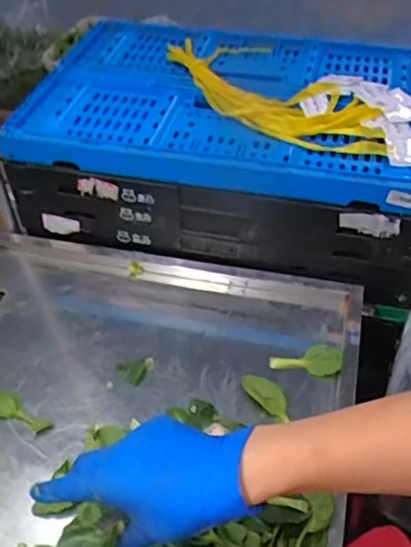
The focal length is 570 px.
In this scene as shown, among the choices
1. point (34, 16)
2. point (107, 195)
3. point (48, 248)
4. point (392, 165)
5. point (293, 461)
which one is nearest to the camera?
point (293, 461)

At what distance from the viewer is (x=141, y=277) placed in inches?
32.28

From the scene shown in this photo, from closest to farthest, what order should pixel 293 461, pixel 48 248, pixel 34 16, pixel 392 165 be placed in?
1. pixel 293 461
2. pixel 392 165
3. pixel 48 248
4. pixel 34 16

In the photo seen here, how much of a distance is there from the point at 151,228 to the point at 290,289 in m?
0.208

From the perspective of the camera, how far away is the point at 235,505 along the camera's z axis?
0.376 meters

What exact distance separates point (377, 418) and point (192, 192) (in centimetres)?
42.5

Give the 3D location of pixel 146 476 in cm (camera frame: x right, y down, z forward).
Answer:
(-4.1, 14.1, 39.1)

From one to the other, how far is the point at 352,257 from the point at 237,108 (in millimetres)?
247

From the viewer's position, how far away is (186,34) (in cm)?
92.8

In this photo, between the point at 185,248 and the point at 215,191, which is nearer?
the point at 215,191

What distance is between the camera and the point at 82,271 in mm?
836

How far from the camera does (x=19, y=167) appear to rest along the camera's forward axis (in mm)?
769

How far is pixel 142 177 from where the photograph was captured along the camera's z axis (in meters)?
0.739

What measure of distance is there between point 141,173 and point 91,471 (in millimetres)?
426

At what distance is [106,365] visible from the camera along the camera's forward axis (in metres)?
0.711

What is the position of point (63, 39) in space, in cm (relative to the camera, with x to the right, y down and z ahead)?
(-48.1, -79.5, 198.0)

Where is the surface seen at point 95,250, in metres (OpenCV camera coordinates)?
(-0.159, -0.034, 0.833)

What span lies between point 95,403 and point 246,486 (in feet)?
1.128

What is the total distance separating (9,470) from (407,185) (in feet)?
1.815

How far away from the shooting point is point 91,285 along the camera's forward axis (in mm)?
876

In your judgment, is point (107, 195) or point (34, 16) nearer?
point (107, 195)

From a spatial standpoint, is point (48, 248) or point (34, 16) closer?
point (48, 248)

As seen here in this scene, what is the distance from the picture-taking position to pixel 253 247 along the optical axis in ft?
2.526
